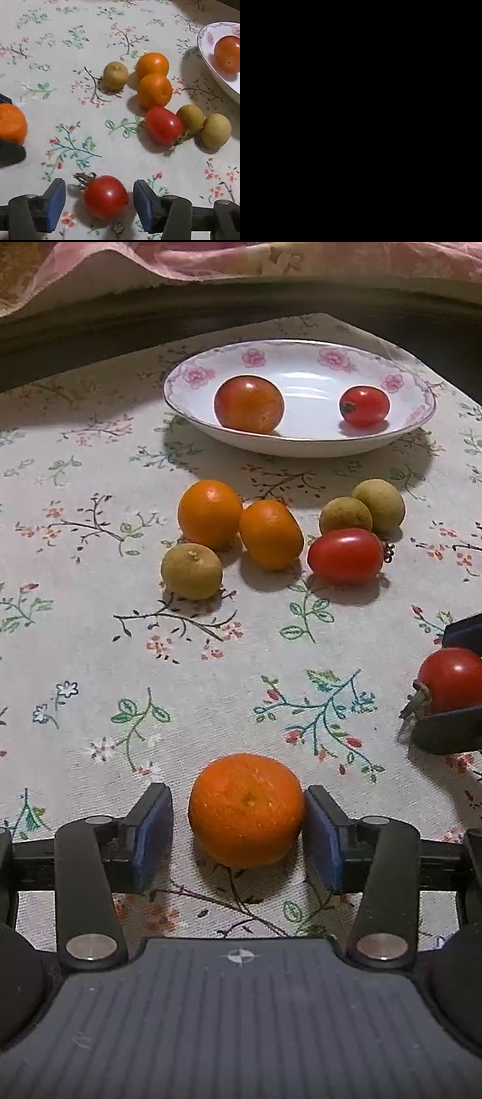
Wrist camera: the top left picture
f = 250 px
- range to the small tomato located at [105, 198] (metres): 0.128
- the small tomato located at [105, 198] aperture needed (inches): 1.0
